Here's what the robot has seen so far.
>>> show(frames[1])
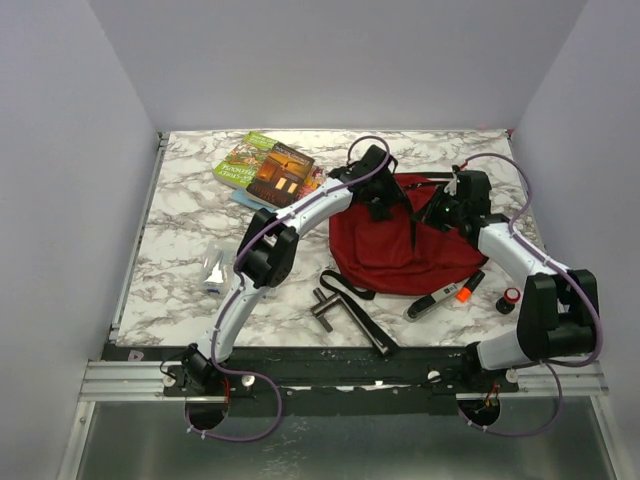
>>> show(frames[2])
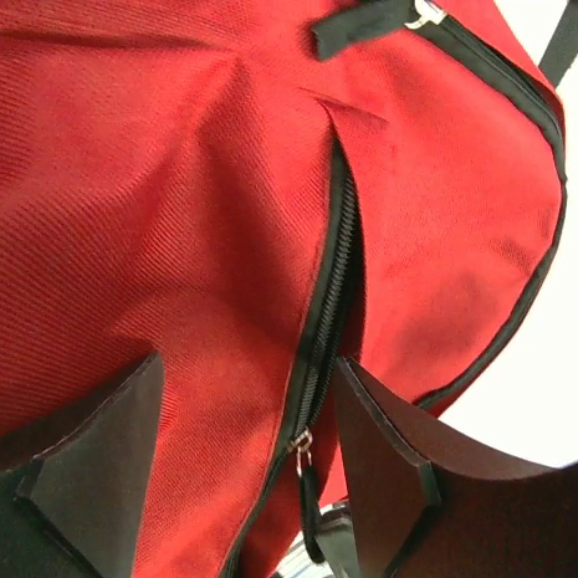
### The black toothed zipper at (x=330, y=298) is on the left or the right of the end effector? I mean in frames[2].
Right, I think.

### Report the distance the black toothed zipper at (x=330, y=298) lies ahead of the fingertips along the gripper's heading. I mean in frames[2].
Close to 24 mm.

